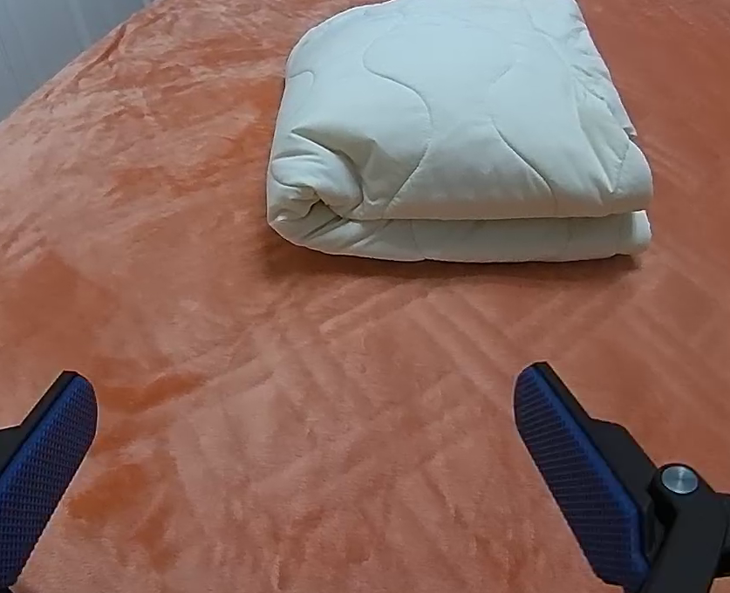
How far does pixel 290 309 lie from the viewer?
12.96 inches

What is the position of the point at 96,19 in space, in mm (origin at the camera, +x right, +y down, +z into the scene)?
(-826, -843, 1353)

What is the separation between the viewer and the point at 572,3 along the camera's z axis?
1.322ft

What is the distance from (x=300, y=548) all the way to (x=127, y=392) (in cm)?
13.2

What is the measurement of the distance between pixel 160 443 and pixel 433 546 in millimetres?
148

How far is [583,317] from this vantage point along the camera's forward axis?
0.318 m

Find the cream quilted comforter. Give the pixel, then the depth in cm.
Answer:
(455, 124), 30.2 cm

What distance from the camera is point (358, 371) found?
0.982 feet

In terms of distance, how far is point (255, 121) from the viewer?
479mm

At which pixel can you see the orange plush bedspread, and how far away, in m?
(214,345), 0.309 m

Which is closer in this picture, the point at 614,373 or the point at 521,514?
the point at 521,514

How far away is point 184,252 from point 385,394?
177 millimetres

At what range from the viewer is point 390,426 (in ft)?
0.903

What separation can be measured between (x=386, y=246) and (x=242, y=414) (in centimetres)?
13.5

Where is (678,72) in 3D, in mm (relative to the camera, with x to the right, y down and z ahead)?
(402, -257, 546)

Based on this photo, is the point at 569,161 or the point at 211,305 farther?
the point at 211,305

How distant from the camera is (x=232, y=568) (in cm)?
22.4

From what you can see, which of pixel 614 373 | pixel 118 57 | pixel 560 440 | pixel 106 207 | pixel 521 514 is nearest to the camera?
pixel 560 440

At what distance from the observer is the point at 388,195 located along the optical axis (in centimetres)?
31.6
